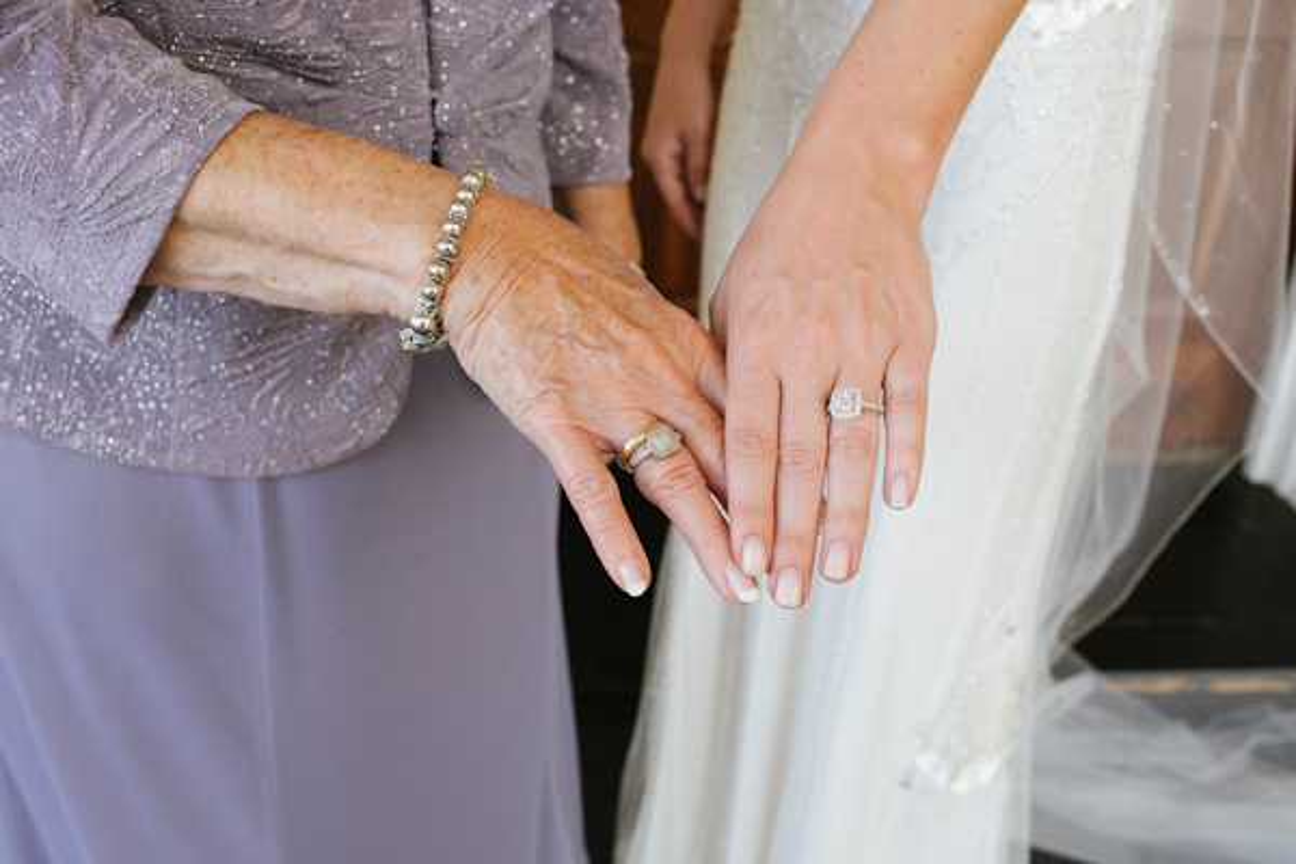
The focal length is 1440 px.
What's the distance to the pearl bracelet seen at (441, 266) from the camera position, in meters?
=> ~0.50 meters
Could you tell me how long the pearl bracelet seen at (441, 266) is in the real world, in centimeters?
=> ~7 centimeters
